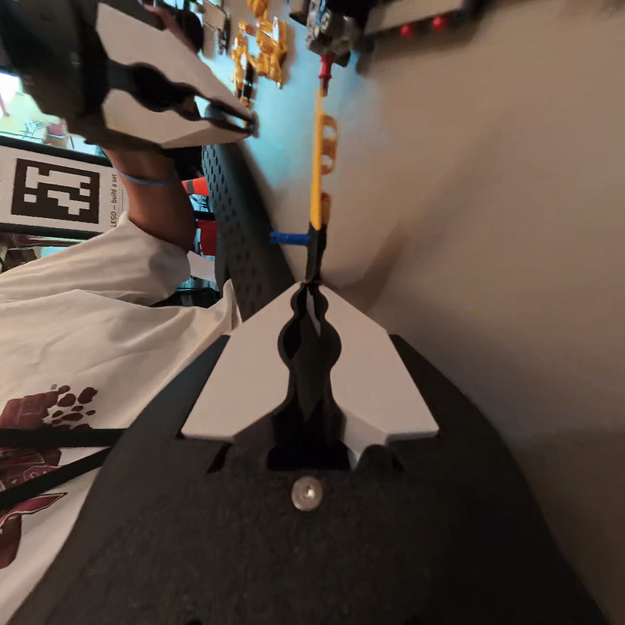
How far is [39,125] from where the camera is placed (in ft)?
14.174

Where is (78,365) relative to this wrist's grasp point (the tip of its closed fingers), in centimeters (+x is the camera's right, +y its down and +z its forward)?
(-24.2, 7.0, 12.0)

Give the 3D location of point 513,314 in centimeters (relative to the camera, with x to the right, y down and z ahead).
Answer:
(6.4, 0.1, 8.3)

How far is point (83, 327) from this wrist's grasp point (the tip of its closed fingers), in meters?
0.293

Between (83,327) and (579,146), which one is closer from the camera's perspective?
(579,146)

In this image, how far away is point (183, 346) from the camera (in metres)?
0.325

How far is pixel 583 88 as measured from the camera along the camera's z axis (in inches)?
2.65

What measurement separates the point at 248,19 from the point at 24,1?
0.196 metres

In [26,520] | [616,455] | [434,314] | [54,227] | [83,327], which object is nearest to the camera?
[616,455]

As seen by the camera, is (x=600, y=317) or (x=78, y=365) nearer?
(x=600, y=317)

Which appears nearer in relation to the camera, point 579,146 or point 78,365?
point 579,146

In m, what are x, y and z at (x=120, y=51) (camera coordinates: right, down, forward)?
(-0.119, -0.161, 0.162)

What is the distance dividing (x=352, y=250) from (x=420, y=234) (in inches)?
1.75

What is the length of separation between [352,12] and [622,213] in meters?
0.141

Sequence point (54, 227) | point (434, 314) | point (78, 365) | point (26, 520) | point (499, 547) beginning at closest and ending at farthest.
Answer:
1. point (499, 547)
2. point (434, 314)
3. point (26, 520)
4. point (78, 365)
5. point (54, 227)

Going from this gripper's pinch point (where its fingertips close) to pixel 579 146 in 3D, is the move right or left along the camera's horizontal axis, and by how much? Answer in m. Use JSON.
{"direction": "right", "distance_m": 0.071}

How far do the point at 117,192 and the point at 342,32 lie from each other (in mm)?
797

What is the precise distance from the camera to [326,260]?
0.173 meters

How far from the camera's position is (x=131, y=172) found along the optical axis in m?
0.325

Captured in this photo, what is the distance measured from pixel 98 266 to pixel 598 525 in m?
0.493

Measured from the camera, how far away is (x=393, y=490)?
5.0 cm

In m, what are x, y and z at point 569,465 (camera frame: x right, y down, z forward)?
(0.072, 0.043, 0.074)

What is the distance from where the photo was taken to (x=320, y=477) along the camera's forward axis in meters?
0.052

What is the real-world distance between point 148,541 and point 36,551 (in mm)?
285

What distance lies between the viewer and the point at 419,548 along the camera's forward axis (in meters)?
0.043

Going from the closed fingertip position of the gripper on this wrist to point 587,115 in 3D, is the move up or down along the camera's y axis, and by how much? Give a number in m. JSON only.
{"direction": "up", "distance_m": 0.035}

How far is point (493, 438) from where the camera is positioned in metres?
0.062
